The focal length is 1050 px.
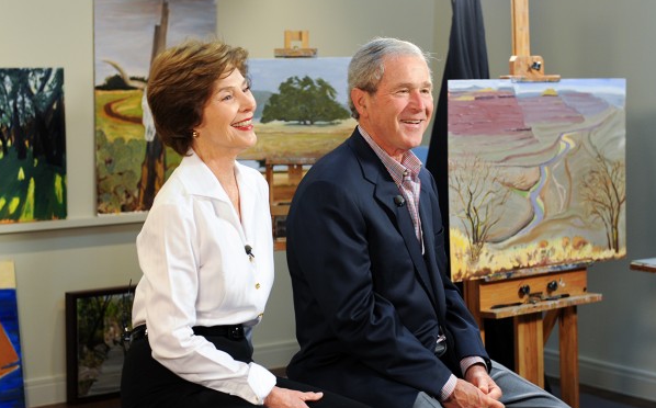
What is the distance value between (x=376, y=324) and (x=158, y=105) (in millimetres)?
707

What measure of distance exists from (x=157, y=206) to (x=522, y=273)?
5.58 feet

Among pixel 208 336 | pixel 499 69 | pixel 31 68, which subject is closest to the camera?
pixel 208 336

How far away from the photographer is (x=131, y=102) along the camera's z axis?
4.45 m

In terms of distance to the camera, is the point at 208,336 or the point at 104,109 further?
the point at 104,109

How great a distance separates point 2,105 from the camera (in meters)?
4.17

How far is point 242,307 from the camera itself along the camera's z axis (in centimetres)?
222

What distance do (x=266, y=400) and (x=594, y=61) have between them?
293 cm

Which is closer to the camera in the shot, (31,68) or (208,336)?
(208,336)

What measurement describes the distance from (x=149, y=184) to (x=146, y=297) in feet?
8.03

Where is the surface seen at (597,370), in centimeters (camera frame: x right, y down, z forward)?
(119, 73, 466)

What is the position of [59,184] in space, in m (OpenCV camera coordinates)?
(-1.10, -0.08, 4.32)

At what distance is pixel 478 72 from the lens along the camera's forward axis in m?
4.07

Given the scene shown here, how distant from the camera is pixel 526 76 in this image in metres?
3.60

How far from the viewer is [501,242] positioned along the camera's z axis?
11.5ft

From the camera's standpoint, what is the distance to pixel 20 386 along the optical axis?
423 centimetres

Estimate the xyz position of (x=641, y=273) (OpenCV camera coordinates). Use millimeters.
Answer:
(1321, 294, 4464)

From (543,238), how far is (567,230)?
0.12 meters

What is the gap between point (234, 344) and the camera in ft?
7.25

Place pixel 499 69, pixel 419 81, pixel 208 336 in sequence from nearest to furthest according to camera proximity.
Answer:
1. pixel 208 336
2. pixel 419 81
3. pixel 499 69

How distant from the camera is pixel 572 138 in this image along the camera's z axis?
3.70 metres

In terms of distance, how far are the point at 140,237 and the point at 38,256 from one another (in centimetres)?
229

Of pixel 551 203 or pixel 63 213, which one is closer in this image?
pixel 551 203
